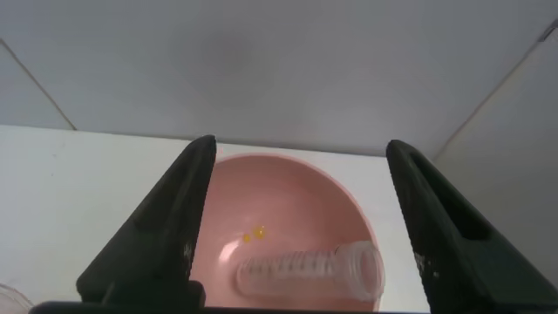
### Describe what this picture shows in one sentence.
Between two black gripper fingers, a pink round dish holding a whitish tube-like object and a few small yellow bits sits on a white surface in front of a plain grey backdrop.

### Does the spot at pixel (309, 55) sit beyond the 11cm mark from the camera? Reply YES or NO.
YES

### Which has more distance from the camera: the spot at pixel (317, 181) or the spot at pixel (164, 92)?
My answer is the spot at pixel (164, 92).

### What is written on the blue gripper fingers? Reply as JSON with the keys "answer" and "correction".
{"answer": null, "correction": "The gripper fingers are black, not blue, and no writing can be seen on them."}

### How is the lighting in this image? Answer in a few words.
Dim and soft

